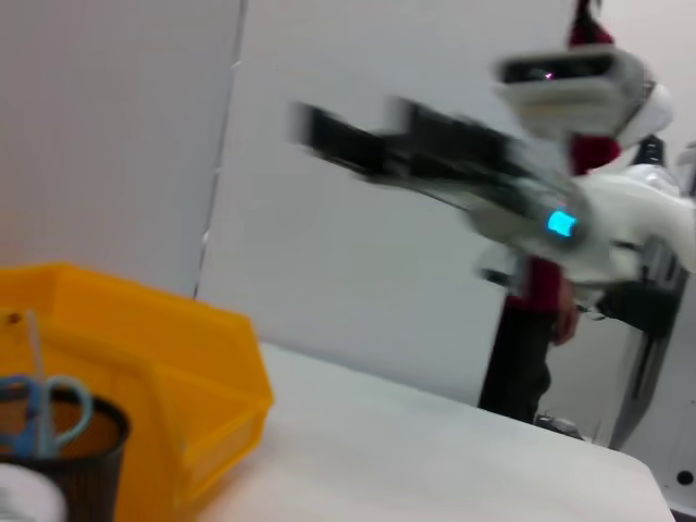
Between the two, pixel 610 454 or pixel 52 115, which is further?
pixel 610 454

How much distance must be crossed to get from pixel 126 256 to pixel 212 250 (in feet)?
0.570

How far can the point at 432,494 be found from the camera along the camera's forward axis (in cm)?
56.7

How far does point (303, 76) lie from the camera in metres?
0.854

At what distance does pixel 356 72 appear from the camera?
2.761 ft

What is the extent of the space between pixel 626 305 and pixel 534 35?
132.7 centimetres

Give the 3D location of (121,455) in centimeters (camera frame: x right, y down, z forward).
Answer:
(-10.8, 9.4, 32.8)

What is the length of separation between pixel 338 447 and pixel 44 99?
0.397 metres

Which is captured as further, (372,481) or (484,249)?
(484,249)

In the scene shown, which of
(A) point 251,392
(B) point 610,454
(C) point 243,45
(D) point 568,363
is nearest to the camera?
(A) point 251,392

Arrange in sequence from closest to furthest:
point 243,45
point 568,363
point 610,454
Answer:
point 610,454
point 243,45
point 568,363

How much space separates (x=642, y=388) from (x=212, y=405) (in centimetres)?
173.2

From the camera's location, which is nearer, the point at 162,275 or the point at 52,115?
the point at 52,115

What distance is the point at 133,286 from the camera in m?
0.552

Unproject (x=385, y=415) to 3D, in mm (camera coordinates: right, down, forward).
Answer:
(48, 165, 719)

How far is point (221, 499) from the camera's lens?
0.486 m

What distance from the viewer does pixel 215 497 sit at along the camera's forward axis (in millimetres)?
486

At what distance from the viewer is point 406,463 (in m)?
0.614

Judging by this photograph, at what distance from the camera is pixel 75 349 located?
0.416m

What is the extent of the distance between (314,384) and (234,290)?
7.89 inches

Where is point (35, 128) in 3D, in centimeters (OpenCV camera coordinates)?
(-25.3, -11.2, 55.4)

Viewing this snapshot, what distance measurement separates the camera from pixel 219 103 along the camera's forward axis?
85.4cm

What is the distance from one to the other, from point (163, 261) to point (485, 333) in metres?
0.415
